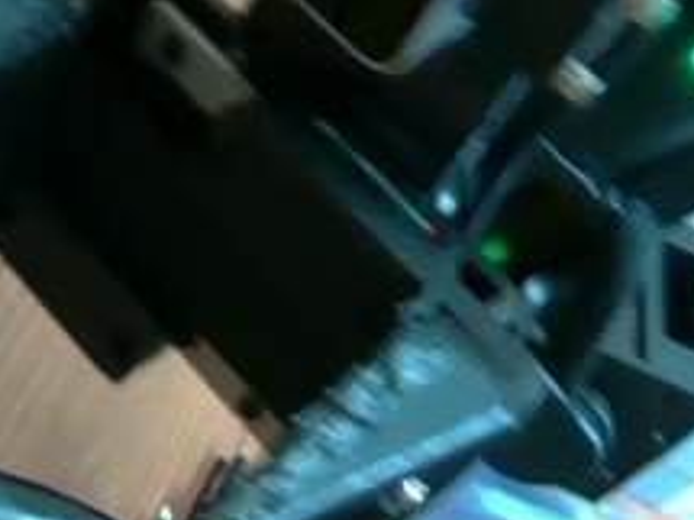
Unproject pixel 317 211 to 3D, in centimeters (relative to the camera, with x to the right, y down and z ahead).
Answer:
(-0.6, -0.8, 18.3)

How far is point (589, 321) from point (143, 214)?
119mm

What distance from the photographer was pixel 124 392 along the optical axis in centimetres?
59.9

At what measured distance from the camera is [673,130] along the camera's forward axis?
0.819 ft

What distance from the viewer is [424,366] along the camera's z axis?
168 mm

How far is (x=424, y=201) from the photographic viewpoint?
199 millimetres

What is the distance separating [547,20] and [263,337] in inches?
2.98

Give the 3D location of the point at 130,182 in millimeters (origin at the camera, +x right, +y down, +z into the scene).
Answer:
(-43, -15, 203)

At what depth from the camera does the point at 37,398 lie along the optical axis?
53.2 centimetres

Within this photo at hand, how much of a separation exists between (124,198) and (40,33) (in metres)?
0.04

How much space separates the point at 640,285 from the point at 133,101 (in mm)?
134

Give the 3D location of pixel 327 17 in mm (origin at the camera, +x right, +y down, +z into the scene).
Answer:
(-4, -40, 174)

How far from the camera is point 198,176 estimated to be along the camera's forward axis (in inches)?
7.56

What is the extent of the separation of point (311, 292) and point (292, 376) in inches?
0.72

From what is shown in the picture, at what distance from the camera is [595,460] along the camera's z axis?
0.937 feet

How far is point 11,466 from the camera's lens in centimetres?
50.5

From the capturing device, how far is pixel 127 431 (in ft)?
1.95
